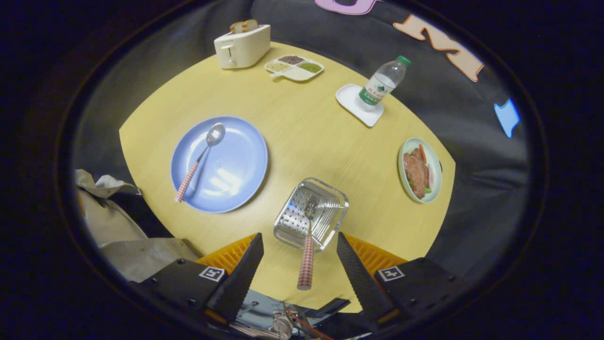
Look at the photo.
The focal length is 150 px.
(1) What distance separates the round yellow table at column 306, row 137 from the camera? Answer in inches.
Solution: 13.0 inches.
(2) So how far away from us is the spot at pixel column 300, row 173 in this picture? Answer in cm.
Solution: 31.5 centimetres.
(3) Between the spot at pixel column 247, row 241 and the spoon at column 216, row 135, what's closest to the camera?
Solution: The spot at pixel column 247, row 241.
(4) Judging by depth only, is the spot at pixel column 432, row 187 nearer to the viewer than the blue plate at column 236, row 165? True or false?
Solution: False.
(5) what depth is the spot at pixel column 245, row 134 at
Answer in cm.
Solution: 29.9 centimetres.
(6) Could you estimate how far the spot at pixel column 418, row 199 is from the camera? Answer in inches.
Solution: 12.4 inches.
